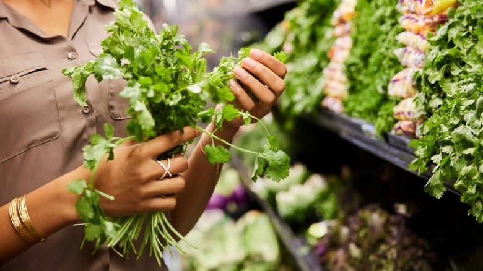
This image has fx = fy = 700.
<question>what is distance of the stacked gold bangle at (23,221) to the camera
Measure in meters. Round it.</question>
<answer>0.89 meters</answer>
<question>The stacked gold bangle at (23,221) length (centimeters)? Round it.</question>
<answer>6 centimeters</answer>
